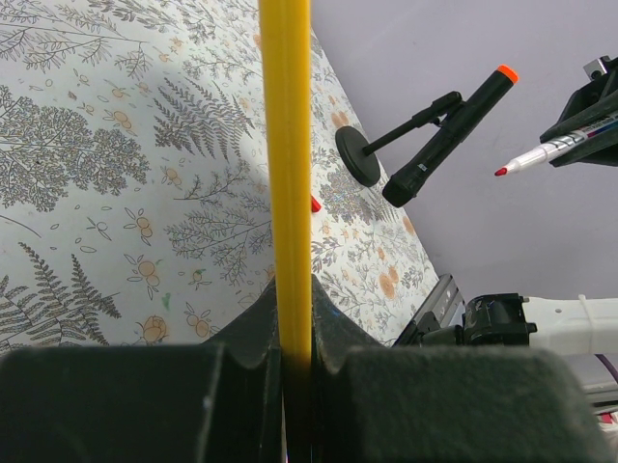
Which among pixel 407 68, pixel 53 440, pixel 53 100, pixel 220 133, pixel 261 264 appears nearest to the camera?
pixel 53 440

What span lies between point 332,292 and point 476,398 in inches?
16.26

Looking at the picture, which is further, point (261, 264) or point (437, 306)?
point (437, 306)

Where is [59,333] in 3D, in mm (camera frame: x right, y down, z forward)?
(-137, 56, 212)

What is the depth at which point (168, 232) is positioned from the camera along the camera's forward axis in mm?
298

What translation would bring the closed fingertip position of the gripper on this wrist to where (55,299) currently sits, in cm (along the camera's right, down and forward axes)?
(-14.2, 2.0, 6.9)

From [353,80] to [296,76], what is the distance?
823 mm

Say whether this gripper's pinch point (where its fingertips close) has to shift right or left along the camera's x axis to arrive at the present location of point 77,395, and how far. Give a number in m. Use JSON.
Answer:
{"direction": "left", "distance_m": 0.018}

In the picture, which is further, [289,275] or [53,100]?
[53,100]

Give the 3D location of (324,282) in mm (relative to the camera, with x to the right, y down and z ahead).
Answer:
(27, 54, 437)

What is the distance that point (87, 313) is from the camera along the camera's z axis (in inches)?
9.00

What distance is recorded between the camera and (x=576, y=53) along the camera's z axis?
61.1 centimetres

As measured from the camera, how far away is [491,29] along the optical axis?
664 millimetres

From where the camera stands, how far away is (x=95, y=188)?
266 mm

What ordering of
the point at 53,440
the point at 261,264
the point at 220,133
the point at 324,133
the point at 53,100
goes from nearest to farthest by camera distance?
the point at 53,440 < the point at 53,100 < the point at 261,264 < the point at 220,133 < the point at 324,133

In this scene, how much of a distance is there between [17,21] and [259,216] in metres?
0.244

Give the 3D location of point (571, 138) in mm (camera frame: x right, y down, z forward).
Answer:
(154, -55, 214)

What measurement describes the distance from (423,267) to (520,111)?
12.83 inches

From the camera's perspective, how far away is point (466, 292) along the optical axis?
777 millimetres

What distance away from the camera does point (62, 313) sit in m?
0.218

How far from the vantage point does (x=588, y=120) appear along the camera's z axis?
0.215m

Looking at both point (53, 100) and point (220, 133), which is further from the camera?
point (220, 133)

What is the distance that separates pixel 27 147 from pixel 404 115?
677mm

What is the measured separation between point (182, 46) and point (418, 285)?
50.5 centimetres

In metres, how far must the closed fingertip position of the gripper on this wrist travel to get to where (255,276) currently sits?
0.209

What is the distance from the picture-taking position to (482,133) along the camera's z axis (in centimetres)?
70.2

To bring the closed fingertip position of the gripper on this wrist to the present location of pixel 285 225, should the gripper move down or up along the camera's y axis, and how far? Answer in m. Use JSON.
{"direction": "up", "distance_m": 0.020}
